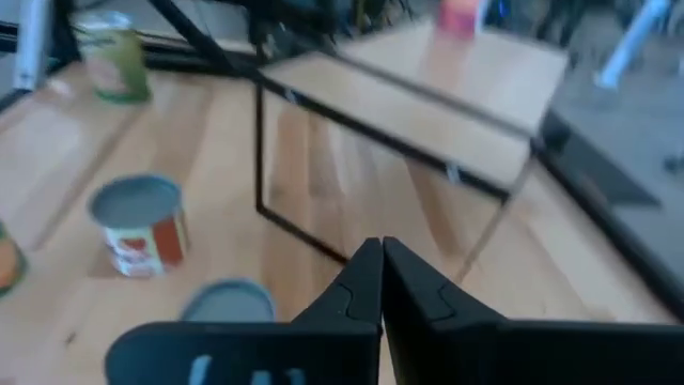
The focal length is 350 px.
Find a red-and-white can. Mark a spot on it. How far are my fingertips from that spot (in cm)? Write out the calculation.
Where the fingertips would meet: at (378, 255), depth ≈ 10.9 cm
Red-and-white can: at (136, 203), depth ≈ 27.3 cm
Ahead = object depth - fingertip depth = 27.3 - 10.9 = 16.4 cm
Right of the fingertips ≈ -17.6 cm
Down from the fingertips ≈ -1.2 cm
Straight-line distance = √(ahead² + right² + down²) = √(16.4² + (-17.6)² + (-1.2)²) = 24.1 cm
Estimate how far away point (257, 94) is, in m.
0.278
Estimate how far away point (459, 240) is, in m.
0.374
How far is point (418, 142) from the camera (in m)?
0.224
